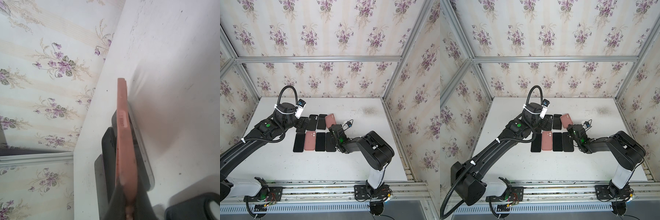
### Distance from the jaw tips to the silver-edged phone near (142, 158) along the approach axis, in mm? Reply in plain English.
Around 67 mm forward.

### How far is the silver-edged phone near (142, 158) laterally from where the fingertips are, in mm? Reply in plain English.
Roughly 22 mm right for the silver-edged phone near (142, 158).

